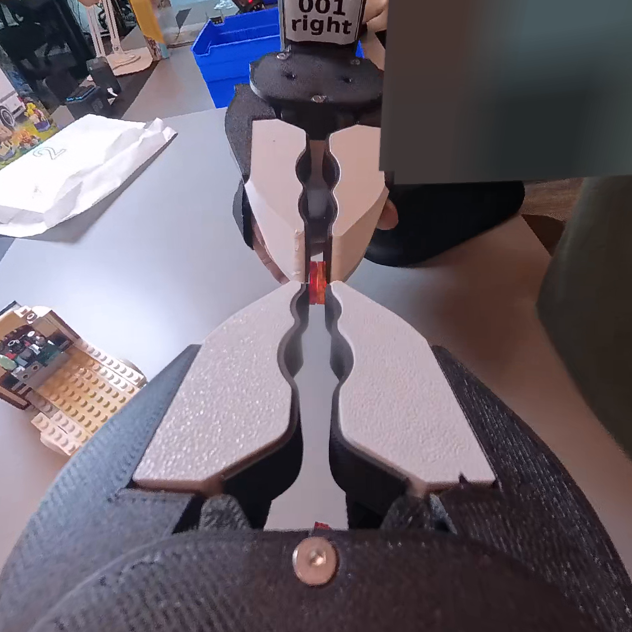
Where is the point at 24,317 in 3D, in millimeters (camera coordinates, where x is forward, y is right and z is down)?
(258, -206, 1)

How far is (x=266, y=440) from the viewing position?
0.232 feet

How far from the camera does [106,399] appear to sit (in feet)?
0.85

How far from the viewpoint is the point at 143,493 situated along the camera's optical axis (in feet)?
0.20

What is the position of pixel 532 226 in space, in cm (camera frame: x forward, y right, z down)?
(34.1, 20.5, -8.5)

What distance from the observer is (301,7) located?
0.18m

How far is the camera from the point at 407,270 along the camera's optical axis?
326 millimetres

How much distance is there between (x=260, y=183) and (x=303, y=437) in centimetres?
16.5

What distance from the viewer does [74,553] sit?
0.06 meters

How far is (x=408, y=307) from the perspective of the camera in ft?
0.98

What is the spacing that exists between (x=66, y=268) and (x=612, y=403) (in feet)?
1.62

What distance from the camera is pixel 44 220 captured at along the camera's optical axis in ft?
1.35

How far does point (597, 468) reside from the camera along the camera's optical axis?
0.21 meters

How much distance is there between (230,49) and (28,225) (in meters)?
0.43

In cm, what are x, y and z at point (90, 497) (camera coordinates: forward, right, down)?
(6.1, -3.7, 3.0)

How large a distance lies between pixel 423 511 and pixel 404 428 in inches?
0.66

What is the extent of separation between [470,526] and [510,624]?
0.55 inches

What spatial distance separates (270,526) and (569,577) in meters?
0.20
